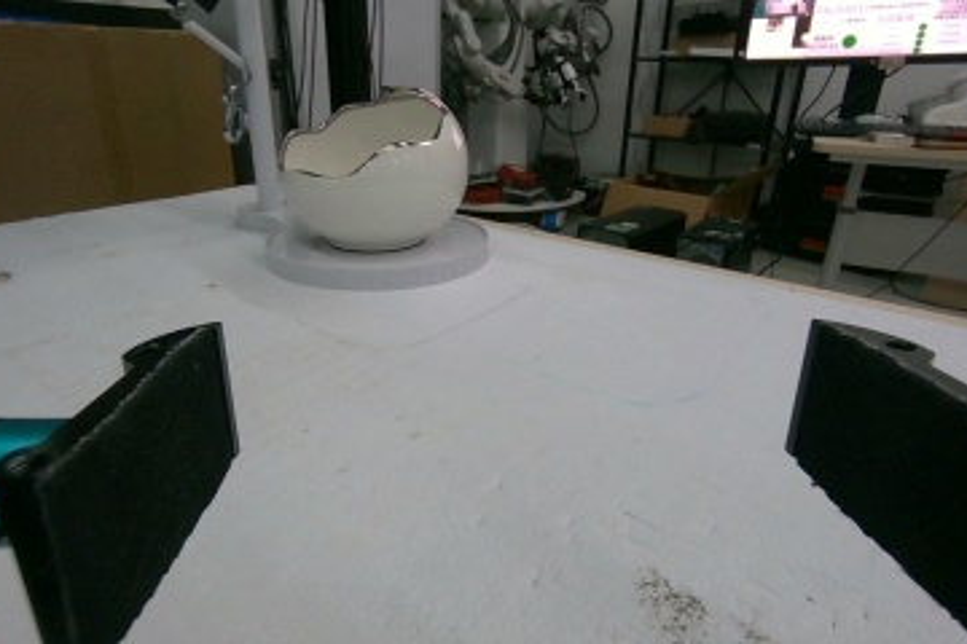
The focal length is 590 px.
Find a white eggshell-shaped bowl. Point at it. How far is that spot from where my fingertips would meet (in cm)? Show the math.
Where the fingertips would meet: pixel (494, 355), depth ≈ 11.2 cm
White eggshell-shaped bowl: pixel (372, 167), depth ≈ 35.8 cm
Forward = object depth - fingertip depth = 35.8 - 11.2 = 24.6 cm
Right of the fingertips ≈ -5.5 cm
Down from the fingertips ≈ -10.1 cm
Distance = √(forward² + right² + down²) = √(24.6² + (-5.5)² + (-10.1)²) = 27.2 cm
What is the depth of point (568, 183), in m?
3.33
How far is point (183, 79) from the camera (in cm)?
188.8
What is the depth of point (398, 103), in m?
0.43
